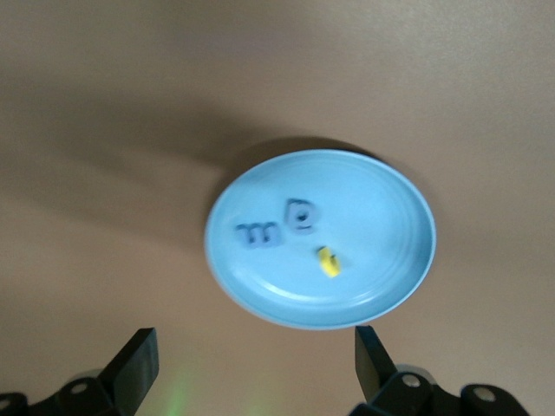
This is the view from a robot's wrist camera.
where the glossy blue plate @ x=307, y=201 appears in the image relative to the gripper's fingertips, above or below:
above
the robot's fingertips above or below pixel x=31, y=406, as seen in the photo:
above
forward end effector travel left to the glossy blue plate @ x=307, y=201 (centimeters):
13
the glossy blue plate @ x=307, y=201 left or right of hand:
right
